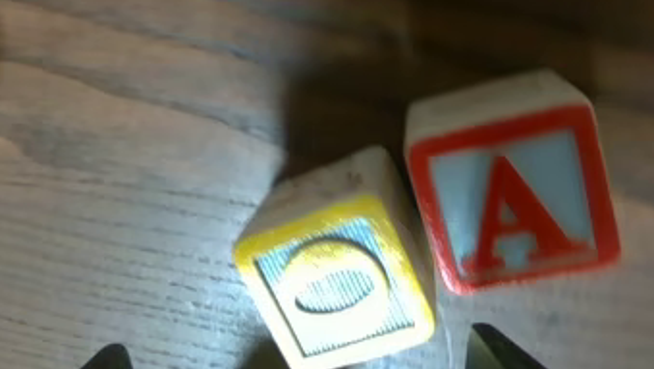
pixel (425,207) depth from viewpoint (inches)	4.2
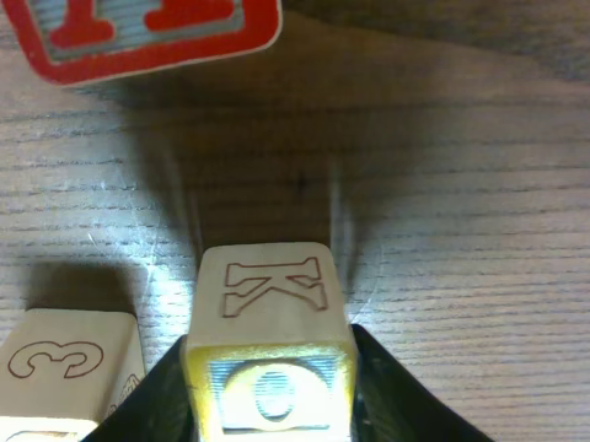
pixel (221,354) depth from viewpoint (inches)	2.7
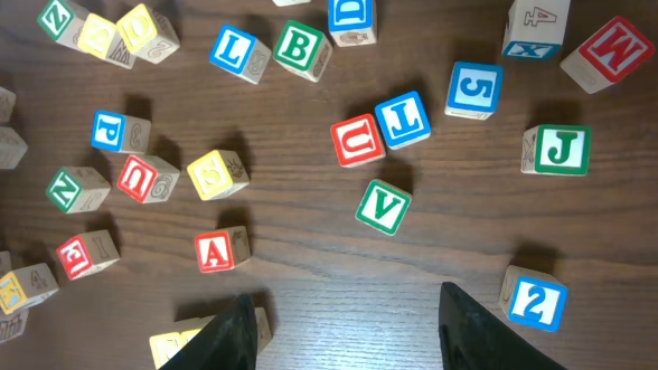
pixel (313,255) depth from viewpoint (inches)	11.4
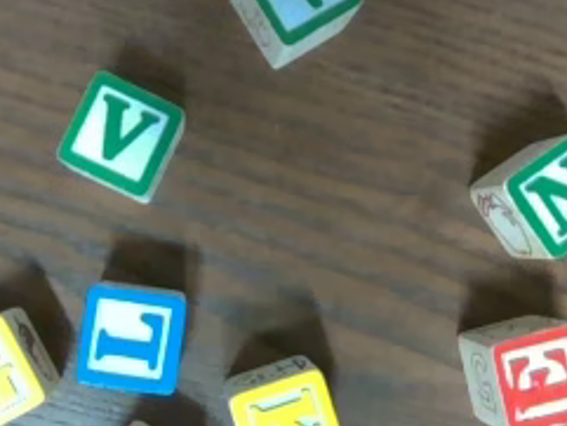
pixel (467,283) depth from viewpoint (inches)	10.7
